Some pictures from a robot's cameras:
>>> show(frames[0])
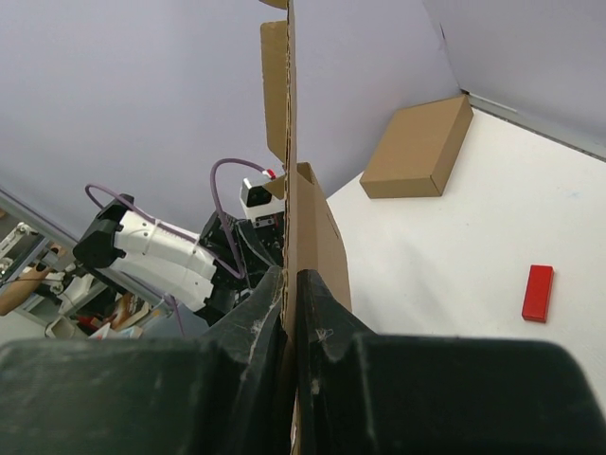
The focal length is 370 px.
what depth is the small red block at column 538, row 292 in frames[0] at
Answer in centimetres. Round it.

53 centimeters

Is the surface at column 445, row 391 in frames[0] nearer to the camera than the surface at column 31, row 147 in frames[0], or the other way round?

the surface at column 445, row 391 in frames[0]

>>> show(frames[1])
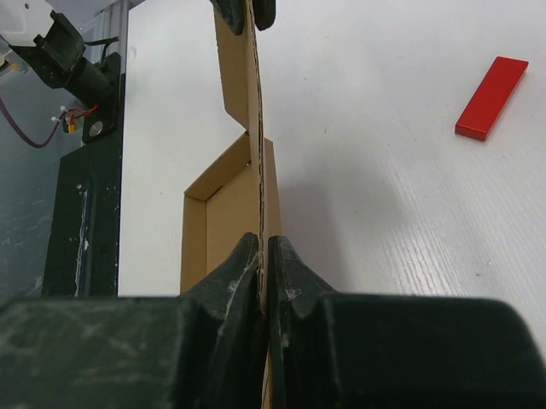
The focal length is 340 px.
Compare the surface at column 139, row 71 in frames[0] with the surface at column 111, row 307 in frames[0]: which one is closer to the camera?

the surface at column 139, row 71 in frames[0]

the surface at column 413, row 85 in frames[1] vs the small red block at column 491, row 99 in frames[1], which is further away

the surface at column 413, row 85 in frames[1]

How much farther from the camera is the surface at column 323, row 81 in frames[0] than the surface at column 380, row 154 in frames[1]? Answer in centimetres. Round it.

56 centimeters

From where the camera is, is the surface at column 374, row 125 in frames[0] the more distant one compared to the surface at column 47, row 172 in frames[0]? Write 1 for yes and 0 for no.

1

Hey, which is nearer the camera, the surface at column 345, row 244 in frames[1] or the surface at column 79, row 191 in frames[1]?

the surface at column 345, row 244 in frames[1]

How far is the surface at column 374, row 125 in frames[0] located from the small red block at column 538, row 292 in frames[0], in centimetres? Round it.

61 centimeters

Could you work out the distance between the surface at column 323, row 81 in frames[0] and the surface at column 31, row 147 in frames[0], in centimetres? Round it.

68 centimeters

